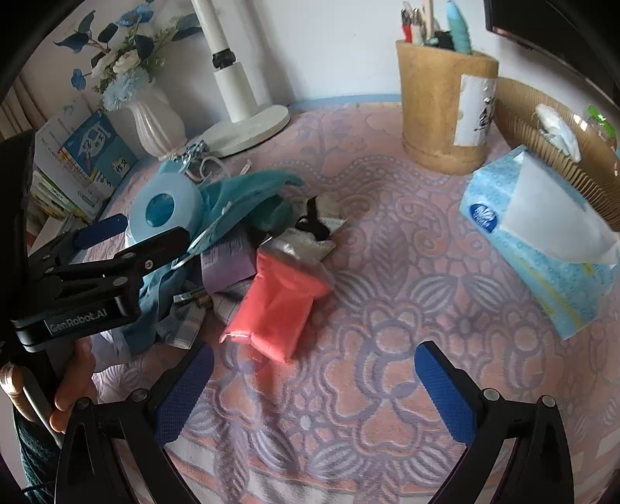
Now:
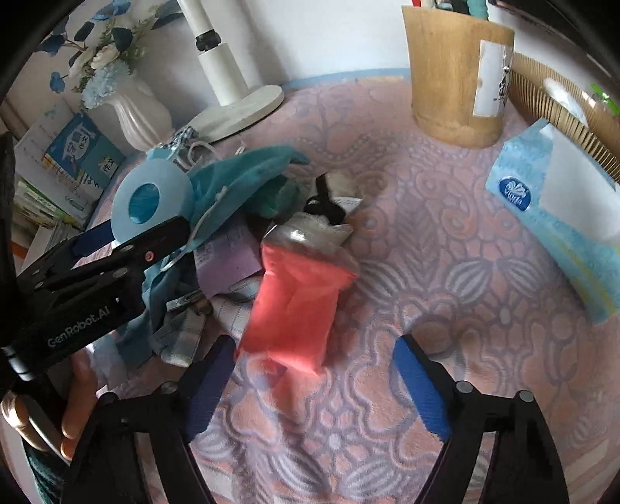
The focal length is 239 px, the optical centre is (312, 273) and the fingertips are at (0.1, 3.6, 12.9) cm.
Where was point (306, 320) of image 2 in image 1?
[283, 320]
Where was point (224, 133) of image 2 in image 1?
[234, 149]
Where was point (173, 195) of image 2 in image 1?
[185, 205]
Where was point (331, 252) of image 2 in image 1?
[312, 265]
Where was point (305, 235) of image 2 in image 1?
[293, 248]
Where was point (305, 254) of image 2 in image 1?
[291, 265]
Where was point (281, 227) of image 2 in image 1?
[275, 240]
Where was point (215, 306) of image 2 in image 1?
[215, 301]
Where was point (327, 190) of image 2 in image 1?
[315, 211]
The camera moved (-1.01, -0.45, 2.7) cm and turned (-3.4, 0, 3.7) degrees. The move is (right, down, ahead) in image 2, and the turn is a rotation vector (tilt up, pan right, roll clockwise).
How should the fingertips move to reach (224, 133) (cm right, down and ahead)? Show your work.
Same point in image 1: (234, 149)
Lens distortion: too large to triangulate
Depth ~ 22.9 cm
Right of the camera ~ -10.2 cm
Down from the camera ~ -16.3 cm
From the fingertips = (right, down, depth) - fingertips = (-10.2, -16.3, 22.9) - (0.1, 3.6, 12.9) = (-10.3, -19.9, 10.0) cm
Is that point where the fingertips would close? no
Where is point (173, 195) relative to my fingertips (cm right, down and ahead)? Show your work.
Same point in image 1: (185, 205)
Lens distortion: too large to triangulate
Depth ~ 12.6 cm
Right of the camera ~ -8.8 cm
Down from the camera ~ -4.9 cm
From the fingertips = (right, down, depth) - fingertips = (-8.8, -4.9, 12.6) - (0.1, 3.6, 12.9) = (-8.9, -8.5, -0.3) cm
Is that point where the fingertips would close? no
